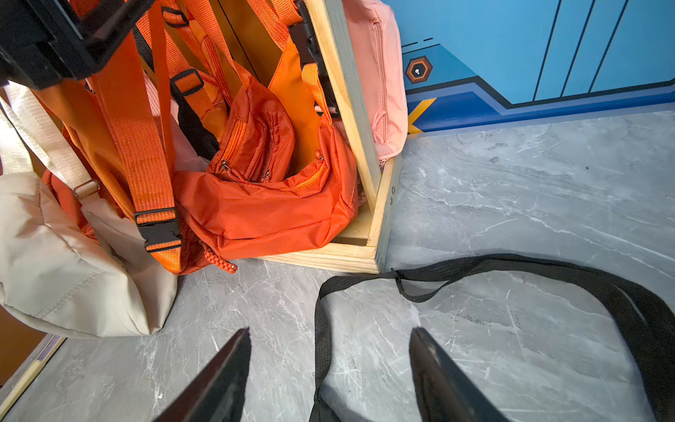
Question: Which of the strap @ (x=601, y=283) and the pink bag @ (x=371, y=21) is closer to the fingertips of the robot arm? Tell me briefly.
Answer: It would be the strap.

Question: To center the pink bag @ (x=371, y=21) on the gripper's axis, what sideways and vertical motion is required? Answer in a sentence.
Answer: The gripper should go 5.3 cm to the right and 15.5 cm up.

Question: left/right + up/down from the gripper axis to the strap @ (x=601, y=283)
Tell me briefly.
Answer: Go 27.2 cm to the right and 8.4 cm down.

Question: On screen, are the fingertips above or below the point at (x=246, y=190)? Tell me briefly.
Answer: In the image, the fingertips are below the point at (x=246, y=190).

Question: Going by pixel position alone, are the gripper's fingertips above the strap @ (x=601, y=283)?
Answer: No.

